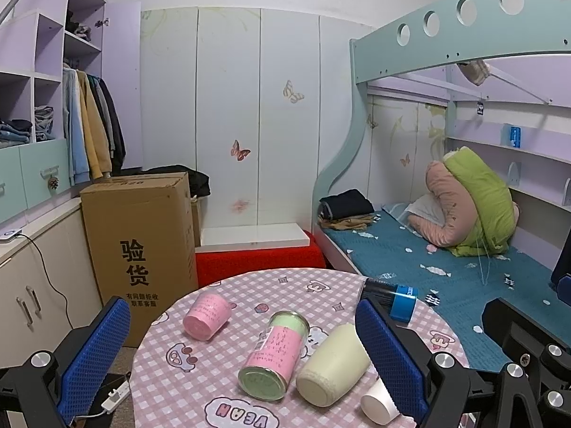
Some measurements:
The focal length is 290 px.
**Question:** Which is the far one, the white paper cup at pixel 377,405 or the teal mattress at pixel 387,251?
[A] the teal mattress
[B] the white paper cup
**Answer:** A

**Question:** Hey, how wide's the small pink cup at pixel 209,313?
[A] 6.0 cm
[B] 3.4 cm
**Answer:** A

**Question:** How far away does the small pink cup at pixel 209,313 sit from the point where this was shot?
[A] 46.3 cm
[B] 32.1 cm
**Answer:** A

